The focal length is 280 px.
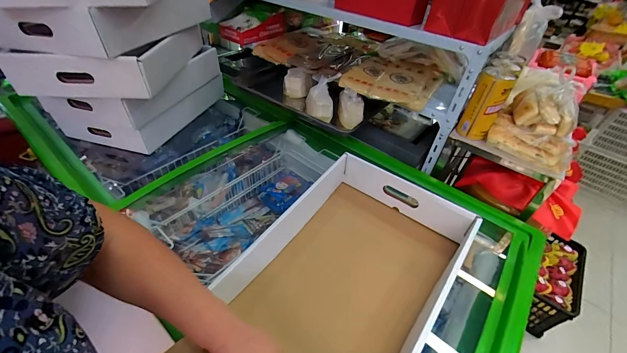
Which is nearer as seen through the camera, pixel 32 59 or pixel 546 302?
pixel 32 59

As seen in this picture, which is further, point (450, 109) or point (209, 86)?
point (209, 86)

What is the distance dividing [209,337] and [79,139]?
95.5 cm

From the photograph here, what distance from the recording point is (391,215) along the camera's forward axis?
0.72 metres

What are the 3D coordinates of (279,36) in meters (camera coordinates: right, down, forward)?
(-0.157, -0.640, 1.283)

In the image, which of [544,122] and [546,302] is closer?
[544,122]

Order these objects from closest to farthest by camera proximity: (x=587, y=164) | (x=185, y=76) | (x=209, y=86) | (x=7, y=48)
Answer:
(x=7, y=48)
(x=185, y=76)
(x=209, y=86)
(x=587, y=164)

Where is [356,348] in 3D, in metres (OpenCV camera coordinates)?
(0.081, 0.323, 0.527)

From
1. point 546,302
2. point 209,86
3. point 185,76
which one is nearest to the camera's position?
point 185,76

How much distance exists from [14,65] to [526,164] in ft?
4.52

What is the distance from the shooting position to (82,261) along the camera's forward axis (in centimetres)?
28.9

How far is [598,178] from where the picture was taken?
2.03 m

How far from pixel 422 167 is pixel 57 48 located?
1.08m

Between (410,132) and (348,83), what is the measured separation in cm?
41.7

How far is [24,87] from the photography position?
0.76 metres

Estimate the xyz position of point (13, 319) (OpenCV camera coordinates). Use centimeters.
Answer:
(-21.0, 10.0, 19.7)

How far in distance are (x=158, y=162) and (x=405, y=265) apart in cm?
98.9

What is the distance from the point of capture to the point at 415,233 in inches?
26.55

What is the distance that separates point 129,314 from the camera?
0.98 metres

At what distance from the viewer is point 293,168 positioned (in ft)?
4.00

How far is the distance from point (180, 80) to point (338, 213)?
693 mm

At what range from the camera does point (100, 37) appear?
2.083ft

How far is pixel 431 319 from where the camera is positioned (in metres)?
0.47
